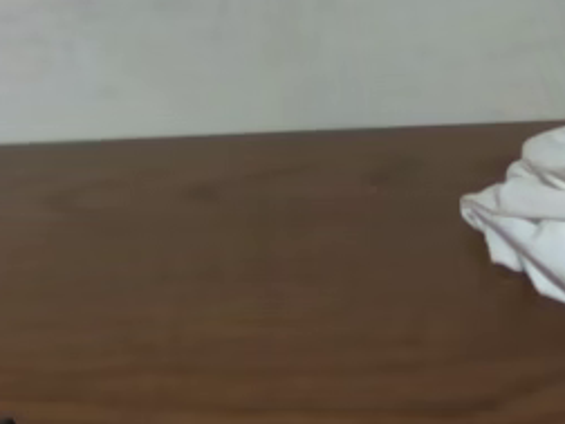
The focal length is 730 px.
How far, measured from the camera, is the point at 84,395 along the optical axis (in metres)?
0.368

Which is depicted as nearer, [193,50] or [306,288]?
[306,288]

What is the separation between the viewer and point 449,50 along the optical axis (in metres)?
0.579

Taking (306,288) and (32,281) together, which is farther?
(32,281)

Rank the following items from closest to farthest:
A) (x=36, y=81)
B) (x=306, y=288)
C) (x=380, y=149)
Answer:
(x=306, y=288) < (x=380, y=149) < (x=36, y=81)

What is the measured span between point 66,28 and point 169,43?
0.270ft

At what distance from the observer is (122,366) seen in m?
0.383

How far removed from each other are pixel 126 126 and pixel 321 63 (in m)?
0.178

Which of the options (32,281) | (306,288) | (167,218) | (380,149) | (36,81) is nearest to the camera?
(306,288)

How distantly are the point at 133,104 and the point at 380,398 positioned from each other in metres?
0.385

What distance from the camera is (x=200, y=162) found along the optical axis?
59.0 centimetres

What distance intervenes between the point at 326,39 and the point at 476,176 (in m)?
0.168

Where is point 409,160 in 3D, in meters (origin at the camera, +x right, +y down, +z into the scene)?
(0.100, -0.040, 0.558)

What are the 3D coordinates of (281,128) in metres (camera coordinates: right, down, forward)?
(0.001, -0.071, 0.631)

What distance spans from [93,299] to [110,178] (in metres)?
0.162

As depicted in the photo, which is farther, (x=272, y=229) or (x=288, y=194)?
(x=288, y=194)

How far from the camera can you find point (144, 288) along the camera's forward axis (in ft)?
1.459

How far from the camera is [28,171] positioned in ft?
1.993

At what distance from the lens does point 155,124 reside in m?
0.642

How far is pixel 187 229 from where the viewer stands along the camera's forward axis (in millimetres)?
499

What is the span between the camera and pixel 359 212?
19.52 inches

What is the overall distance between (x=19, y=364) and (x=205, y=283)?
0.107 meters

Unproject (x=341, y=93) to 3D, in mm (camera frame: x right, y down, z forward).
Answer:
(51, -99, 608)
